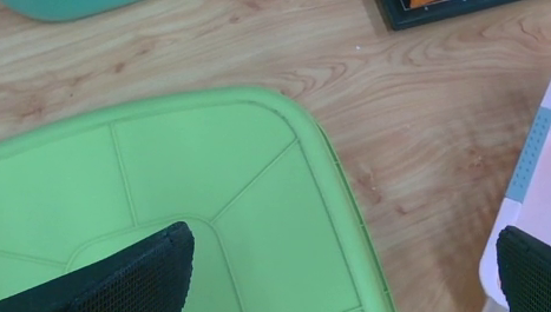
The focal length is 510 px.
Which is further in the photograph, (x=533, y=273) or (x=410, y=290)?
(x=410, y=290)

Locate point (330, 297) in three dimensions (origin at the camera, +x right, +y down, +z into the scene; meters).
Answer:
(0.032, 0.081, 0.287)

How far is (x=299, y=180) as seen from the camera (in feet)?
1.003

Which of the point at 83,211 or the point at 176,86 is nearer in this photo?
the point at 83,211

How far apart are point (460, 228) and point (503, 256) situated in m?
0.254

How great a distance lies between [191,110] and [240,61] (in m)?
0.108

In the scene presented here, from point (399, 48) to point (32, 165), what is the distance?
0.281 meters

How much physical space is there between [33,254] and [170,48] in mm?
190

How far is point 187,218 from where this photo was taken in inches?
11.82

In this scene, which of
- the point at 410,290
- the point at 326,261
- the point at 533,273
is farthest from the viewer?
the point at 410,290

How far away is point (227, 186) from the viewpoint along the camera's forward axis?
1.001 ft

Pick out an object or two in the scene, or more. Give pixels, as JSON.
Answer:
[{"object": "basin", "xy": [190, 223]}]

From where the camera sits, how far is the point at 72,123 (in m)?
0.315

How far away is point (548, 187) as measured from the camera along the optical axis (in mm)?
386

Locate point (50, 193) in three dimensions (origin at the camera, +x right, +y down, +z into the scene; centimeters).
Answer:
(-12.4, 2.1, 30.3)

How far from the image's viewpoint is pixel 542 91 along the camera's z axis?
411mm

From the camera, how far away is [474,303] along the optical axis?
361mm

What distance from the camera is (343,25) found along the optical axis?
42.3 cm
